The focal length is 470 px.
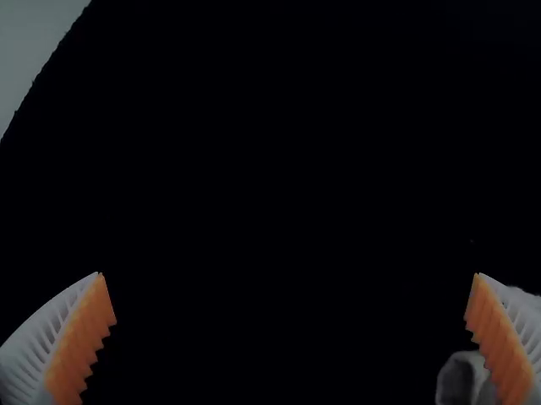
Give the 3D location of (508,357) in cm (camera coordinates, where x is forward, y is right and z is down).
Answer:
(9.9, 5.3, 3.6)

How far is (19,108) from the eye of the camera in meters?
0.285

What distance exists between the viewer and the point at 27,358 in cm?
8.5

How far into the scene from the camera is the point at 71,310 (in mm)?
104

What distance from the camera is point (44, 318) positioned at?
3.84 inches

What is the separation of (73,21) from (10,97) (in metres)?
0.120

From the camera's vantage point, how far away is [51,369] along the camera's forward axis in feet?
0.283

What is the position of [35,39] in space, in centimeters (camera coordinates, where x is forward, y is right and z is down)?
(35.6, -25.5, -16.9)

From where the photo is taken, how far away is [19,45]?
34.8cm

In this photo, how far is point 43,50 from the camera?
13.60 inches

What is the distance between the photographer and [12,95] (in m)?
0.306

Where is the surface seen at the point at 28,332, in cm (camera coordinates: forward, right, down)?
(9.1, -6.5, 2.9)

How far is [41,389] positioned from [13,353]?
1.2cm

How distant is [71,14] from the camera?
0.385 meters

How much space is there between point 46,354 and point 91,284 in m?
0.030
